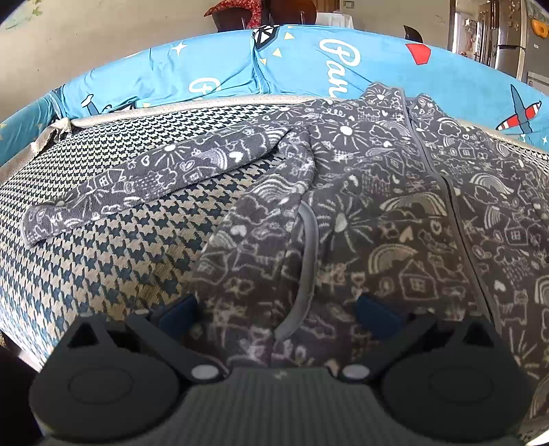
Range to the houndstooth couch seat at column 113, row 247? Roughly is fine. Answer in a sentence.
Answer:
The houndstooth couch seat at column 113, row 247 appears at a camera distance of 20 centimeters.
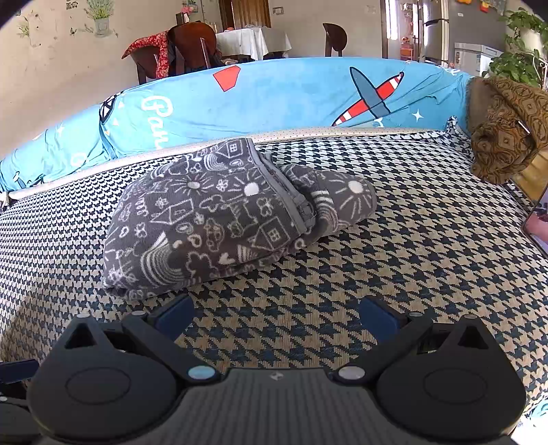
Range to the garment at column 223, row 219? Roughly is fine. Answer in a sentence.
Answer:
The garment at column 223, row 219 appears at a camera distance of 24 centimeters.
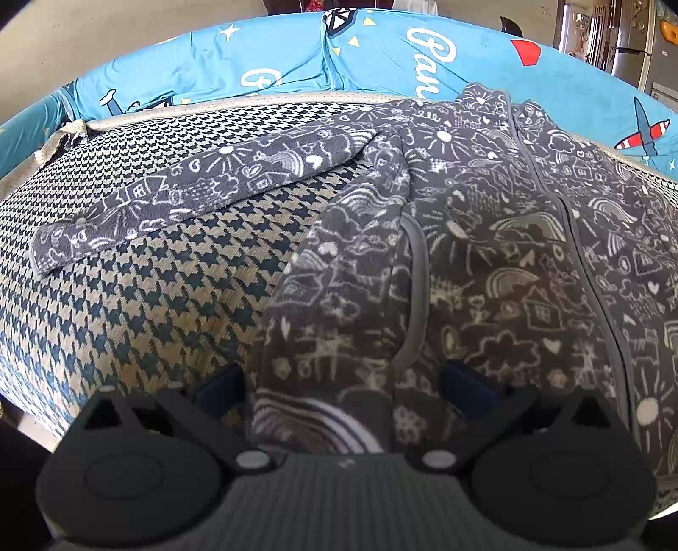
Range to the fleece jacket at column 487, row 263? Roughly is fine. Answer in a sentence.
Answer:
The fleece jacket at column 487, row 263 appears at a camera distance of 19 centimeters.
